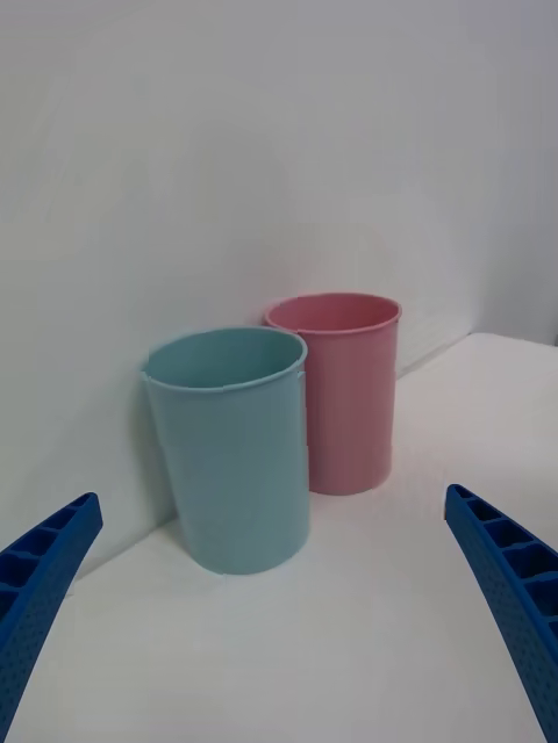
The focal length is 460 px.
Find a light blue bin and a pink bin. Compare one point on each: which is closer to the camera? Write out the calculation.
Light blue bin: at (231, 426), depth ≈ 40.1 cm
Pink bin: at (351, 352), depth ≈ 49.6 cm
Compare the depths: 40.1 < 49.6
Answer: light blue bin
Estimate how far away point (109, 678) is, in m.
0.392
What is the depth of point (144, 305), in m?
0.471
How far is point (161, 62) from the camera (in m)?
0.417
